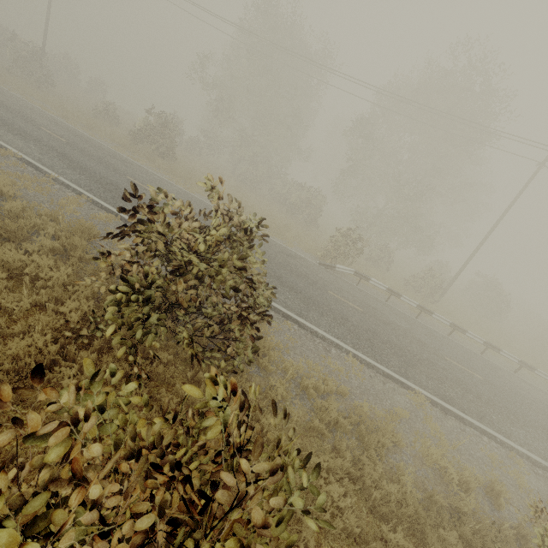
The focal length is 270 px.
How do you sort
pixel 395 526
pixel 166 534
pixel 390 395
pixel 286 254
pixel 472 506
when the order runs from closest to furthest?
pixel 166 534 → pixel 395 526 → pixel 472 506 → pixel 390 395 → pixel 286 254

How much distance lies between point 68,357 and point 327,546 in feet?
17.5

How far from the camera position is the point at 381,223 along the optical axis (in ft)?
84.0

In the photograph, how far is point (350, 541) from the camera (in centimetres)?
419

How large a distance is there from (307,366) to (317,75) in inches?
1127

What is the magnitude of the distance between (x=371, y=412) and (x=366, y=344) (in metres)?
3.07

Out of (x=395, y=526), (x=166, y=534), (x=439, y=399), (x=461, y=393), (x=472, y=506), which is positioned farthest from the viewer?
(x=461, y=393)

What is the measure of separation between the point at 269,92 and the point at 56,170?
20.4 metres

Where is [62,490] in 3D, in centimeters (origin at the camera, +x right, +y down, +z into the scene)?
(-105, 107, 136)

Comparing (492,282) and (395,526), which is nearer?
(395,526)

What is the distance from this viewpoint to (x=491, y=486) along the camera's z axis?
6.52 metres

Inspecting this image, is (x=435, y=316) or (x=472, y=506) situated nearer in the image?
(x=472, y=506)

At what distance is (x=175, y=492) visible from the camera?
1518 millimetres

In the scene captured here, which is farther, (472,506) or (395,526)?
(472,506)

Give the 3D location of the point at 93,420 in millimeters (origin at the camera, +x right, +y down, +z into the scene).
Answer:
(-944, 769, 1436)

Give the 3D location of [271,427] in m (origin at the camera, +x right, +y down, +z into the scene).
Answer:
(-0.06, 2.93, 5.23)

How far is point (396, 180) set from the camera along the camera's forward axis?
23.0 meters

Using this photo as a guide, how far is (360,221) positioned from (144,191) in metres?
19.3

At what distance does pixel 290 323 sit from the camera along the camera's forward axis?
30.4 ft

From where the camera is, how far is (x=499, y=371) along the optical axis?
46.0ft

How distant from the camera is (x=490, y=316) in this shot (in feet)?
85.7

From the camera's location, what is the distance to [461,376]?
1115cm
